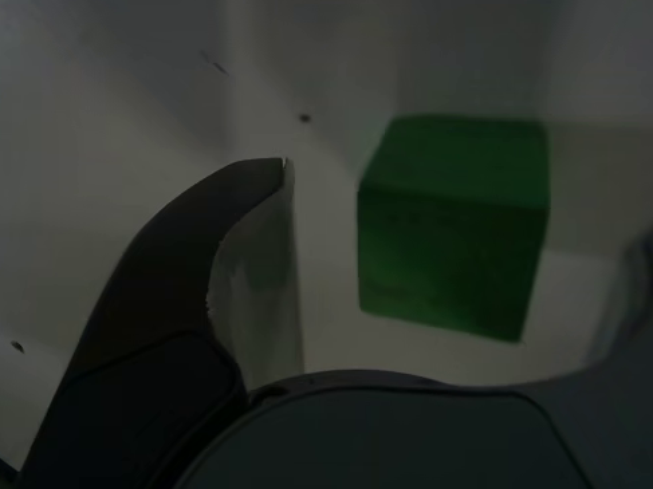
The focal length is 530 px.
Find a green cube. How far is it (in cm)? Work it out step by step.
Location: (455, 228)
Edge pixels: (359, 200), (544, 237)
Size in pixels = √((544 - 359)² + (237 - 200)²) = 189 px
True size ≈ 3.7 cm
Distance from the camera = focal length · true size / size in pixels = 530 · 3.7 / 189 = 10.4 cm
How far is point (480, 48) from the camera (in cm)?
12.8
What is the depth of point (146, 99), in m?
0.18
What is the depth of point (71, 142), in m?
0.20
